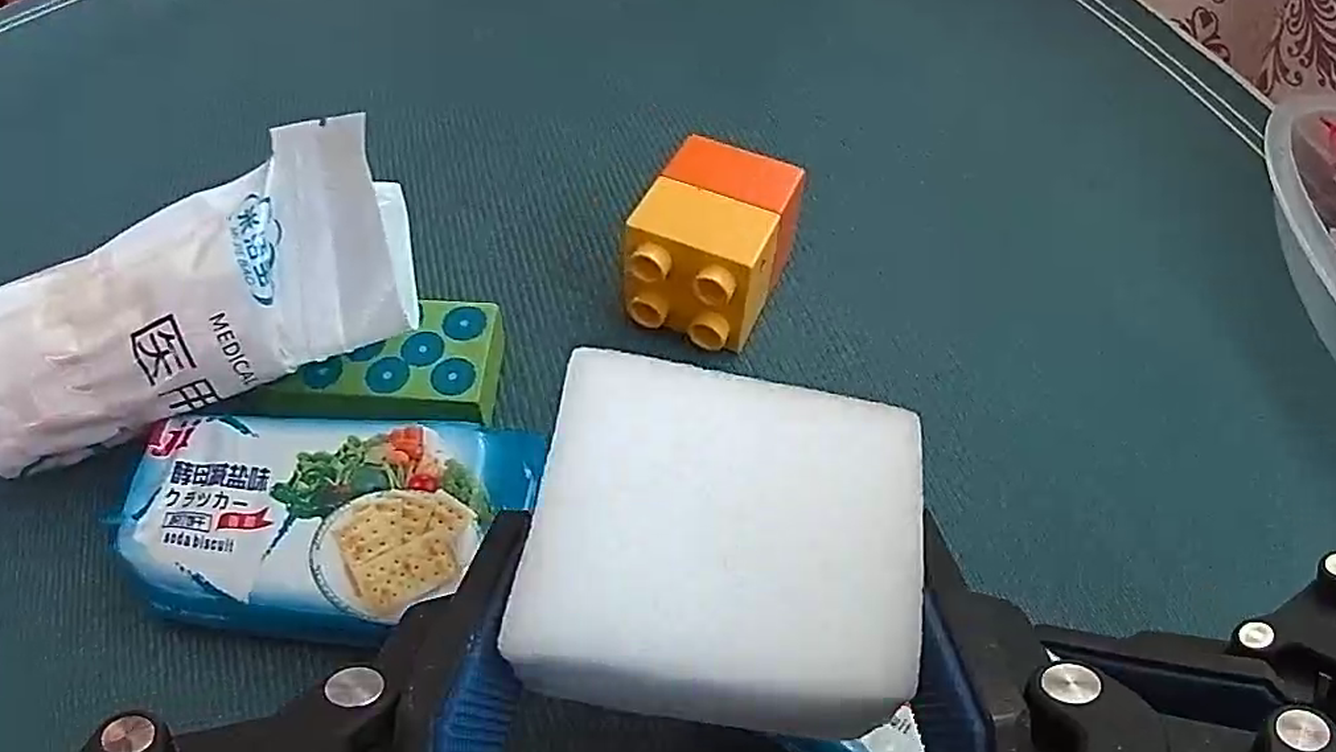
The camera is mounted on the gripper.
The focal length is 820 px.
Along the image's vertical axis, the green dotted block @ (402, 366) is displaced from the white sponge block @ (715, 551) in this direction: up.
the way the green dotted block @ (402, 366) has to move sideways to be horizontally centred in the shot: right.
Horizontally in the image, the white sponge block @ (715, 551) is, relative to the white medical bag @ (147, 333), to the right.
